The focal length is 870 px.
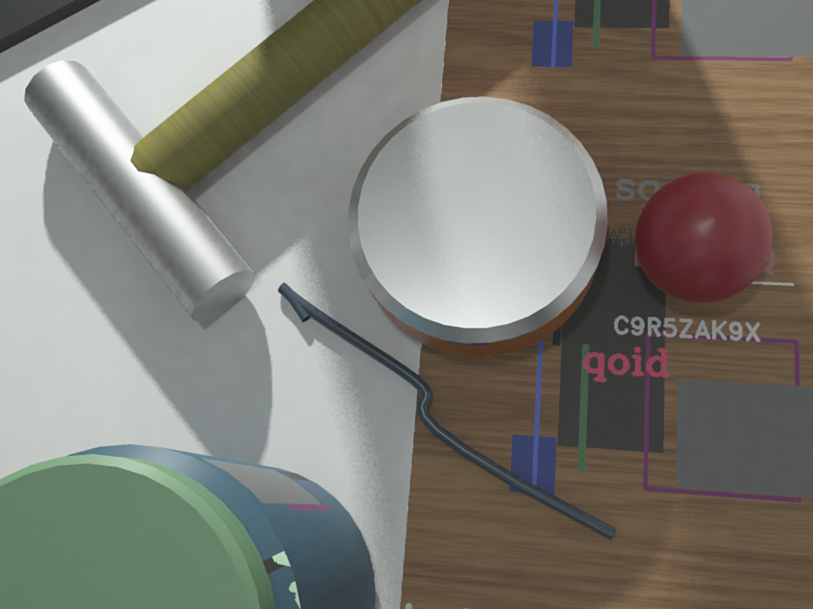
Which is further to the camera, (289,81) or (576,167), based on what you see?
(289,81)

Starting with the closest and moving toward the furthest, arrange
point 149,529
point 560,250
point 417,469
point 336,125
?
point 149,529
point 560,250
point 417,469
point 336,125

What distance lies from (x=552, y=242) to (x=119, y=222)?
15.4cm

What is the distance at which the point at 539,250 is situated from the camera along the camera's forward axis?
0.278m

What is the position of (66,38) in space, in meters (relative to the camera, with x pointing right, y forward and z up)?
(-0.139, 0.357, 0.109)

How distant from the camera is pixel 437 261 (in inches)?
11.05

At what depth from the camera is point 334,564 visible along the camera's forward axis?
0.233m

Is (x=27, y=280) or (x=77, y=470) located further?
(x=27, y=280)

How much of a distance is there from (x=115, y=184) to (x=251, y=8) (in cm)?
9.5

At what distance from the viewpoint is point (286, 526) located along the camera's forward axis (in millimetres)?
205

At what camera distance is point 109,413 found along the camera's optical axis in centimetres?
31.8

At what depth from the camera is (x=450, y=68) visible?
1.099 ft

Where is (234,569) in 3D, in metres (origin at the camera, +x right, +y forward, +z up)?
(-0.034, 0.171, -0.052)

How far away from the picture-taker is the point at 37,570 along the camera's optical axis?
6.92 inches

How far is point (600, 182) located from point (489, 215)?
38mm

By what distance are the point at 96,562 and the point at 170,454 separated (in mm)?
30

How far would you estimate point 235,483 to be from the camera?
0.645 feet
